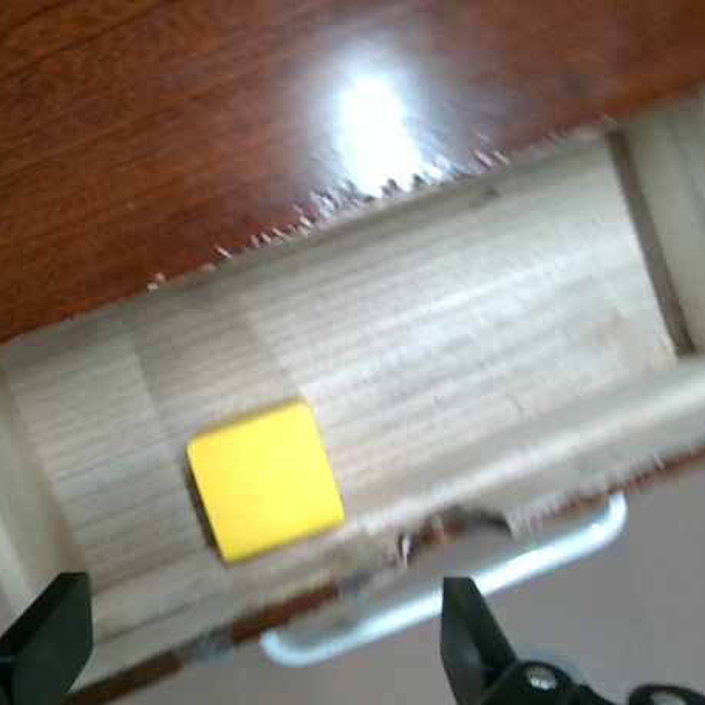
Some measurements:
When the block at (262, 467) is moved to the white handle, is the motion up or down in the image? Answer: down
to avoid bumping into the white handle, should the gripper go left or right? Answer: left
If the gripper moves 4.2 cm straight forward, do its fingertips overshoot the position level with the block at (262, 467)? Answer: Nope.
